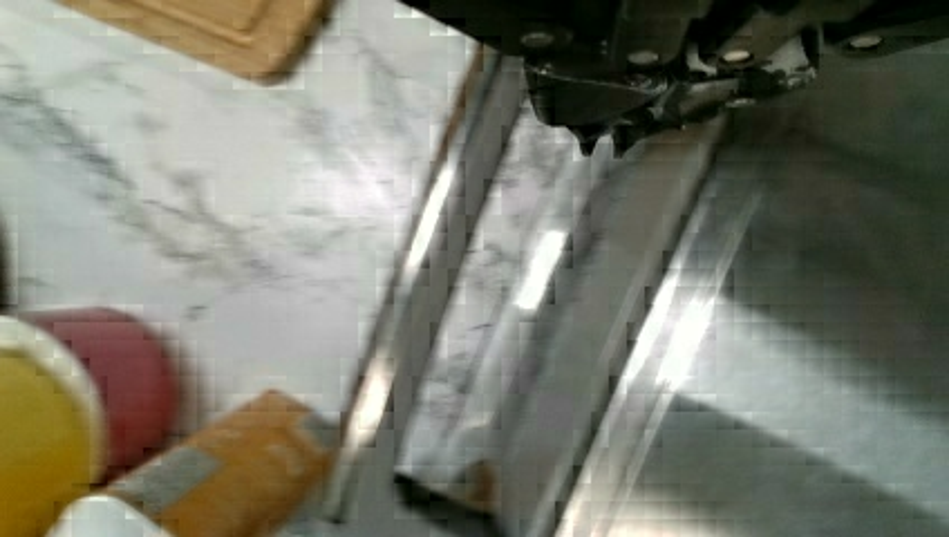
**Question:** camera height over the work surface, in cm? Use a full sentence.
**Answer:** The lens's height over the work surface is 38.6cm.

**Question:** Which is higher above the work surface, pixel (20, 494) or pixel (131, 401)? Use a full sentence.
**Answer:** The one that's higher is pixel (20, 494).

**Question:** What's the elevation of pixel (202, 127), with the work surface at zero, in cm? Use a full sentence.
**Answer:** Pixel (202, 127) is 0.0cm above the work surface.

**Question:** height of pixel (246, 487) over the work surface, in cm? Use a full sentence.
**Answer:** Pixel (246, 487) is 10.3cm above the work surface.

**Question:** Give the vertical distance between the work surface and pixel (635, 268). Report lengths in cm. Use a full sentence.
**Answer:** Measured up from the work surface, pixel (635, 268) is at 19.6cm.

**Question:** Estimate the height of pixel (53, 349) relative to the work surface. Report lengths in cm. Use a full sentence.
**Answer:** Relative to the work surface, the height of pixel (53, 349) is 8.3cm.

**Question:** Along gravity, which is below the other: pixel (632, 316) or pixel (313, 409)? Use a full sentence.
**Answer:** The one that's lower is pixel (313, 409).

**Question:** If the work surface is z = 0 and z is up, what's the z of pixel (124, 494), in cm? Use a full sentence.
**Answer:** Relative to the work surface, the height of pixel (124, 494) is 15.3cm.

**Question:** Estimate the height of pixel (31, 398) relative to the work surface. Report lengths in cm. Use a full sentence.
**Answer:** Pixel (31, 398) is 10.6cm above the work surface.

